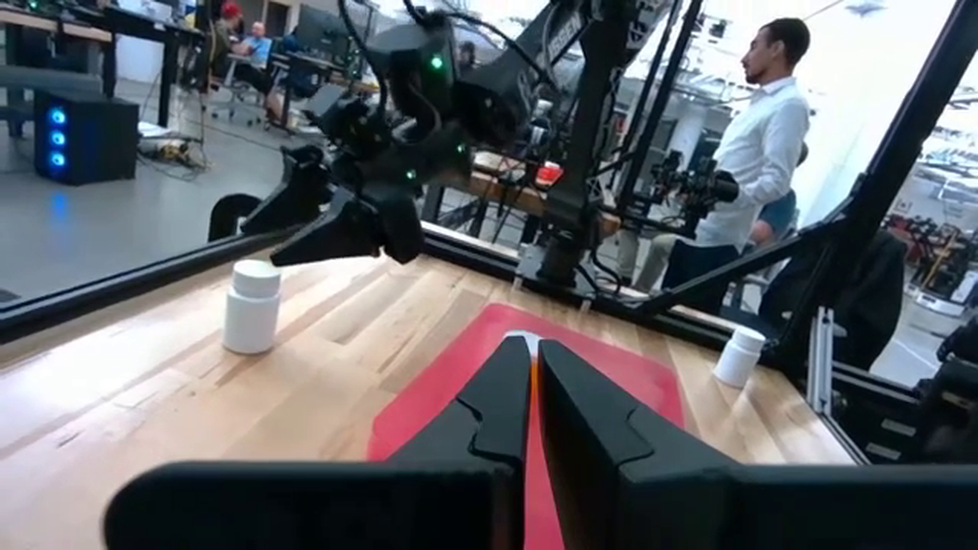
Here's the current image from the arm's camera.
fingers to the white bottle near (249, 315) how far
35.6cm
How far must the fingertips go to be at the white cap near (255, 280)?
34.5cm
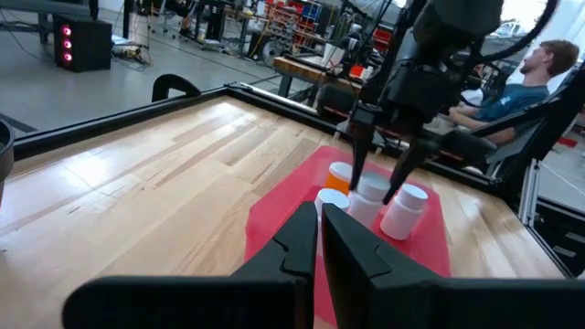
fingers to the white cap near (375, 184) how far
23.5cm
How far must the fingertips go to be at the white bottle near (405, 211)?
31.0cm
